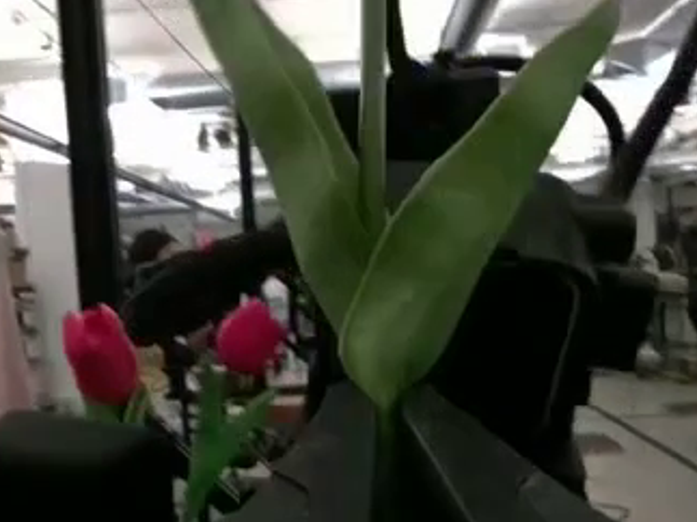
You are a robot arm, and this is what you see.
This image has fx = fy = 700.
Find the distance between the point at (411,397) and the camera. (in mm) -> 99 millimetres
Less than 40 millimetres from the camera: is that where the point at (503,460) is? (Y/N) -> N
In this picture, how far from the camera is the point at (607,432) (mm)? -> 4797 millimetres
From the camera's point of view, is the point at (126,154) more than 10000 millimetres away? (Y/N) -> N
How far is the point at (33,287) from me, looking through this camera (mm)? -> 3555 millimetres
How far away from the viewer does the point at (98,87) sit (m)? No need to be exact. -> 0.64 metres
